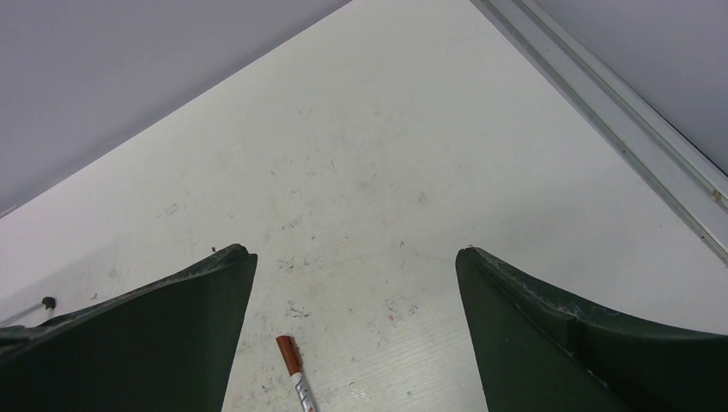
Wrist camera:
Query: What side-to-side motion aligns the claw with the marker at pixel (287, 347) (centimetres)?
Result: left 7.2 cm
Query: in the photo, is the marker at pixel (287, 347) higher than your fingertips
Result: no
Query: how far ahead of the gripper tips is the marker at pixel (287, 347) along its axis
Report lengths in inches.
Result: approximately 2.0 in
